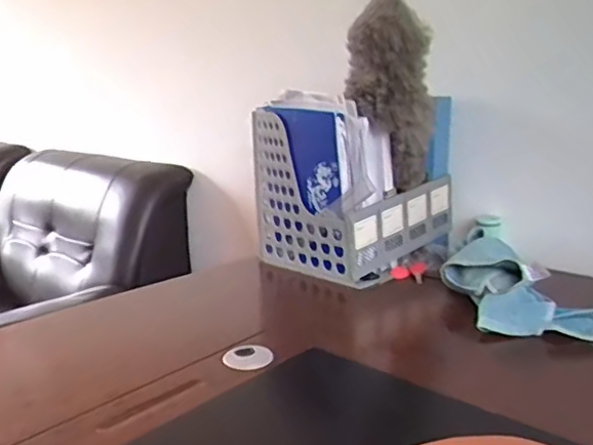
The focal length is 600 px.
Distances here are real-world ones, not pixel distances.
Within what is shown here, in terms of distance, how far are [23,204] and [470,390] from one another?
6.649ft

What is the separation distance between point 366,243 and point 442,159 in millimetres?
270

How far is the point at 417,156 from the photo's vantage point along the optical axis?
43.02 inches

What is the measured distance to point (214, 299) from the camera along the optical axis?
124.4 cm

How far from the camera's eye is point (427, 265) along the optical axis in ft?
3.88

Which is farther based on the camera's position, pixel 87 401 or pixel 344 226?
pixel 87 401

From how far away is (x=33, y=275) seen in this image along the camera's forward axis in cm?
223.3

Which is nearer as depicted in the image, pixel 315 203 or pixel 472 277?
pixel 472 277

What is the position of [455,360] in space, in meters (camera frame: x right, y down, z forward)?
(0.248, 0.216, 0.943)

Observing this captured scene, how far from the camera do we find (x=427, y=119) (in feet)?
3.57

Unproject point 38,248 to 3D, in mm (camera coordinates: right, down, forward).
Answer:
(-958, 97, 2236)

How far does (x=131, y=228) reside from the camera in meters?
1.97

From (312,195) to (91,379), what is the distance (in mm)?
583

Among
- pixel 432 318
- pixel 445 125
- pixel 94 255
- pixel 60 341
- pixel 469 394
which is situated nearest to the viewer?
pixel 469 394

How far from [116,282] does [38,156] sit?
905mm

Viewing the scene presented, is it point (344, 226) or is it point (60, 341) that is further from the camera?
point (60, 341)

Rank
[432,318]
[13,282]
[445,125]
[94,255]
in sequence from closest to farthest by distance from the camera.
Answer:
[432,318]
[445,125]
[94,255]
[13,282]

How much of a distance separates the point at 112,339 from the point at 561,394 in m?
0.84

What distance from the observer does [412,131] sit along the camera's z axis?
108.0 centimetres

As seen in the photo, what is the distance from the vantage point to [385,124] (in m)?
1.07

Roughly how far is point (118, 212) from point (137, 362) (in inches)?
32.52

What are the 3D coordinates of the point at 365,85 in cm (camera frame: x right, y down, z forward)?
(12.1, -24.0, 105.4)

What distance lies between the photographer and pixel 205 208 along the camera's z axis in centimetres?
195.1
